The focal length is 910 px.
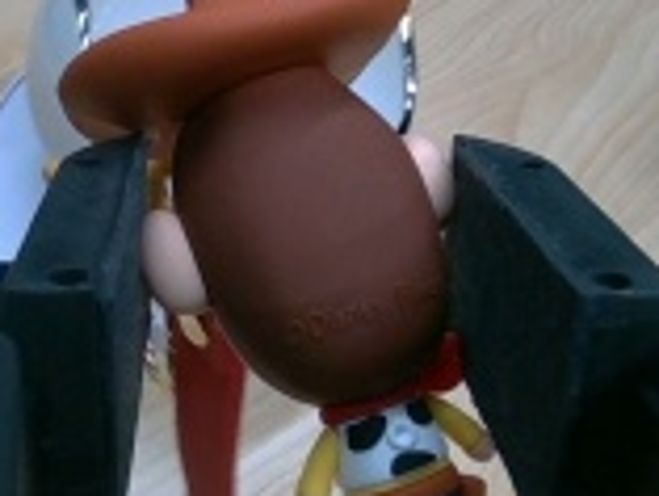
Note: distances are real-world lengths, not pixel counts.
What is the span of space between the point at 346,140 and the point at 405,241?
0.039ft

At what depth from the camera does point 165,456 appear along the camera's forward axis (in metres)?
0.296

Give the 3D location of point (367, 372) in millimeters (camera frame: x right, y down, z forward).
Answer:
(3, 12, 91)

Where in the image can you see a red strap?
[220,493]

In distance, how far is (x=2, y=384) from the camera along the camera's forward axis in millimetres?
64

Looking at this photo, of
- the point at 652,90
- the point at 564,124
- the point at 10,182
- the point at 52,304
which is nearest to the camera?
the point at 52,304

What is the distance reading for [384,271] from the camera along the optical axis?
92mm

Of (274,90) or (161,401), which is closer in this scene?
(274,90)

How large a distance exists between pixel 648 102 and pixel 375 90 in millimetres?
196

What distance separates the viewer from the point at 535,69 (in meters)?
0.467

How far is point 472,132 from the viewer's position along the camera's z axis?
1.402 ft

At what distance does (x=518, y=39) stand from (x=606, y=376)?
42.7cm

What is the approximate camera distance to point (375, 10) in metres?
0.095

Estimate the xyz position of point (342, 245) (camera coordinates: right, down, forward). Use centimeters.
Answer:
(0.1, 0.0, 9.1)

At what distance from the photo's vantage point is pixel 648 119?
0.463 m

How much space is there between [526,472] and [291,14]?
48mm

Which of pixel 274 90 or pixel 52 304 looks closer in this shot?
pixel 52 304

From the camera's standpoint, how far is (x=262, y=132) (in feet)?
0.306
